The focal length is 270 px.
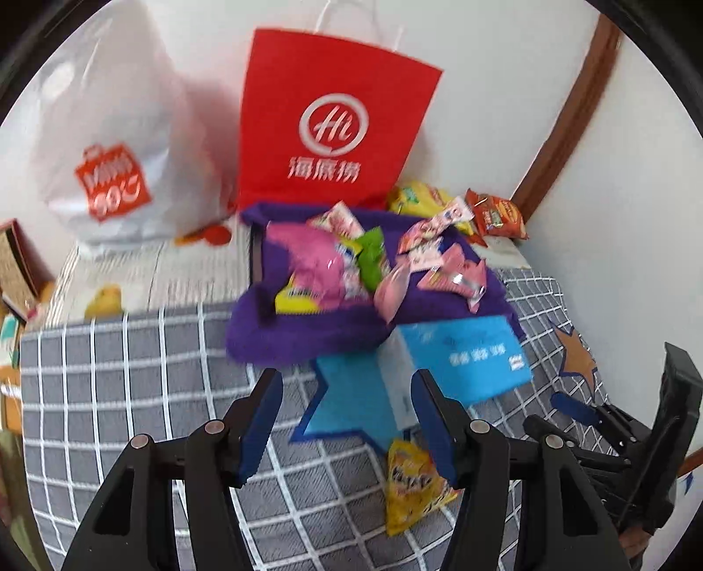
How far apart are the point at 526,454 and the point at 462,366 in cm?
16.9

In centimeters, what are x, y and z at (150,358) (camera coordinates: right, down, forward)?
(-18.4, 5.0, 20.2)

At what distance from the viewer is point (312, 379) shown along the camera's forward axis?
242mm

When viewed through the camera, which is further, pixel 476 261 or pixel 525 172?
pixel 525 172

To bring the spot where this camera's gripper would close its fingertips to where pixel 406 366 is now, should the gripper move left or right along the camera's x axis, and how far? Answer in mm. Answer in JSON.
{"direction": "right", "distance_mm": 51}

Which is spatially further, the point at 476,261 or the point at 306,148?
the point at 476,261

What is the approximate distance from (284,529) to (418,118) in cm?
45.8

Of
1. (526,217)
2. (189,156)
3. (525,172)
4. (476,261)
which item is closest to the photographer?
(189,156)

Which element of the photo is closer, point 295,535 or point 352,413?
point 295,535

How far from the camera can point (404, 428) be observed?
0.226 metres

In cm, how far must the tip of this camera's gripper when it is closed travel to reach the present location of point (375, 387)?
13.4

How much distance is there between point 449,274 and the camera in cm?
33.6

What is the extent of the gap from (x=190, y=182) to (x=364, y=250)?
0.223 metres

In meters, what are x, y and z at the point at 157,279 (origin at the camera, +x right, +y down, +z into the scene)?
(-0.222, -0.031, 0.260)

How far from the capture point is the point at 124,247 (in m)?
0.261

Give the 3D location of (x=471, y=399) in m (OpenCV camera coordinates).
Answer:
(0.109, 0.082, 0.208)

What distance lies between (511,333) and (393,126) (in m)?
0.293

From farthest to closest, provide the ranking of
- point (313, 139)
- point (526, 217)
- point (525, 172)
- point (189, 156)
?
point (526, 217)
point (525, 172)
point (313, 139)
point (189, 156)

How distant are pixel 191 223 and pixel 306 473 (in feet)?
1.045

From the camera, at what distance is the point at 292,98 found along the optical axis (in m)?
0.233

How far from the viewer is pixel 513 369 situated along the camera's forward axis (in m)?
0.237

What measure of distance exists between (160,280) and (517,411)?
0.461m

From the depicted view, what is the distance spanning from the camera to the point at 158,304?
0.242 meters

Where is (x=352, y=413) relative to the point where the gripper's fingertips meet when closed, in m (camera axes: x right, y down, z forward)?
(0.006, 0.063, 0.102)

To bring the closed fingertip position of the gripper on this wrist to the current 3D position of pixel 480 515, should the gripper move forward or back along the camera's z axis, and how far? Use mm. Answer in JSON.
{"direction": "back", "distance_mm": 90}

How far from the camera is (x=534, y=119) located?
404 millimetres

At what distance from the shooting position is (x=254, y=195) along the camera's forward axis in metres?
0.327
